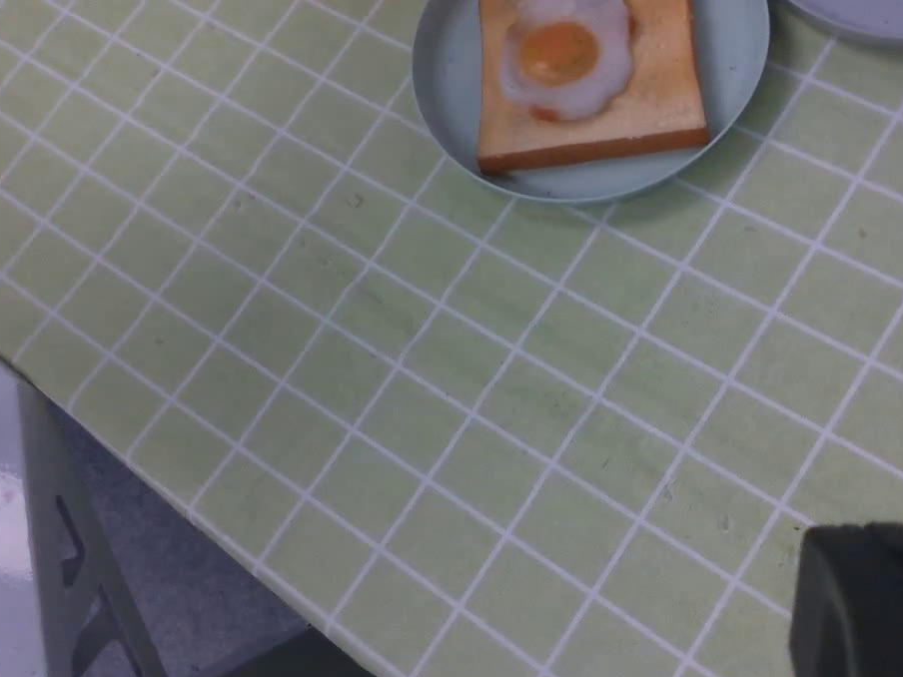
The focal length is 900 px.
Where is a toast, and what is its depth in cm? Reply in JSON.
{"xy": [651, 121], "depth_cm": 45.0}
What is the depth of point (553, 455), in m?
0.43
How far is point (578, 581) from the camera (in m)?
0.41
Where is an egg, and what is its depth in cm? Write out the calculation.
Pixel: (566, 46)
Opposite edges: (502, 60), (631, 60)
Size in pixels = 631 - 502 = 129 px
Real size ≈ 6.8 cm
Distance = focal length × real size / size in pixels = 900 × 6.8 / 129 = 47.4 cm
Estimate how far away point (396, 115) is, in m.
0.51
